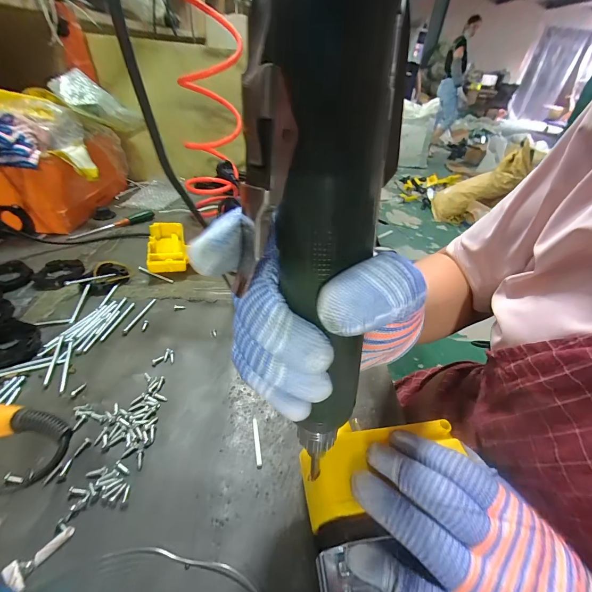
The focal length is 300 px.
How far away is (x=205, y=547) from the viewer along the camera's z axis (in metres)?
0.200

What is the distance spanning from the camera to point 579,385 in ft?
0.543

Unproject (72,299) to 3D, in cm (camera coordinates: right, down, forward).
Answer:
(-28.5, 0.4, 38.1)

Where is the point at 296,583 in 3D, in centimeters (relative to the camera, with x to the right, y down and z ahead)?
(0.0, 18.5, 19.2)

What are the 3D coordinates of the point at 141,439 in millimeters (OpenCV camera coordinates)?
(-129, 119, 249)

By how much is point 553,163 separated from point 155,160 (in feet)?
2.324

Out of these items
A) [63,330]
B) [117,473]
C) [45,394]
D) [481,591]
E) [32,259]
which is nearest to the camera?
[481,591]

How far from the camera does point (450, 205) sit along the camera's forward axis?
2542 millimetres

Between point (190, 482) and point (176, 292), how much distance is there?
0.810ft

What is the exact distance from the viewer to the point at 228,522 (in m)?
0.212

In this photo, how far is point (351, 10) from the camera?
106 mm

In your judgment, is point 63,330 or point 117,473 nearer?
point 117,473

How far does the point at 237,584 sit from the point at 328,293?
0.679 feet

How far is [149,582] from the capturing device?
18.5 centimetres

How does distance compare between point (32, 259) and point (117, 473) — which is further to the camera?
point (32, 259)

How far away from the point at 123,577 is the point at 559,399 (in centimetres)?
28.4

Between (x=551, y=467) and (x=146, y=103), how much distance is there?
305mm

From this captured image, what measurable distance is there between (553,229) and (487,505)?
174 mm

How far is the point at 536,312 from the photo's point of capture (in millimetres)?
195

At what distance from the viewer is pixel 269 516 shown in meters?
0.218

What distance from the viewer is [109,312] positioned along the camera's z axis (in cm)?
36.2

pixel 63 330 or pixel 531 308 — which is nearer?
pixel 531 308

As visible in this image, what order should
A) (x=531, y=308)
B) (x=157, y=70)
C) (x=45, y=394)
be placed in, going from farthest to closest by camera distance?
1. (x=157, y=70)
2. (x=45, y=394)
3. (x=531, y=308)
